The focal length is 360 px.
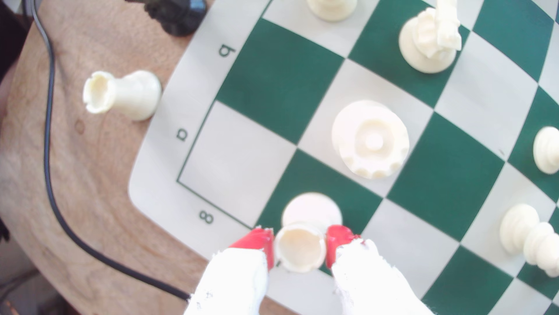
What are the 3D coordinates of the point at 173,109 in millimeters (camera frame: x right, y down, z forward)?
(-48, -22, 138)

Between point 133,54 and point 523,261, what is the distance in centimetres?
19.5

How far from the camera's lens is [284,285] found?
0.14 metres

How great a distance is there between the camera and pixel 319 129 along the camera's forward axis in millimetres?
129

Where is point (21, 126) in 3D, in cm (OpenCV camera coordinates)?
(-17.3, -2.4, 16.0)

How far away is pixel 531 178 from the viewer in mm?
116

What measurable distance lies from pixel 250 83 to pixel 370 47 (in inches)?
1.82

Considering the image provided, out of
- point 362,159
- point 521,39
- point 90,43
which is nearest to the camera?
point 362,159

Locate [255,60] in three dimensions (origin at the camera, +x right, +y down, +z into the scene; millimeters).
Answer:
(-14, -39, 130)

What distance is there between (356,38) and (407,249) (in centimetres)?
8.1

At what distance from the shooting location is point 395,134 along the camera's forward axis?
0.253 ft

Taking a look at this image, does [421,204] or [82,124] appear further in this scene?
[82,124]

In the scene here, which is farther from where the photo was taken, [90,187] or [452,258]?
[90,187]

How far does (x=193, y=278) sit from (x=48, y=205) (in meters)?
0.10

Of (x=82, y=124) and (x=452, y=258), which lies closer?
(x=452, y=258)

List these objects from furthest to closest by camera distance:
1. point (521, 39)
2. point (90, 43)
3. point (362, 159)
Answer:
point (90, 43) > point (521, 39) > point (362, 159)

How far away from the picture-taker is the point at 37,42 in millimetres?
151

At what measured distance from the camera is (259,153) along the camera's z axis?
0.13m

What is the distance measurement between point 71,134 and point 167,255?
0.264 feet

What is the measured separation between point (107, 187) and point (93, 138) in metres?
0.03

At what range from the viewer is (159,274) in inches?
5.89

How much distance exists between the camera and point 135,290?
154mm

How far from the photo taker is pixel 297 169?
0.433 ft
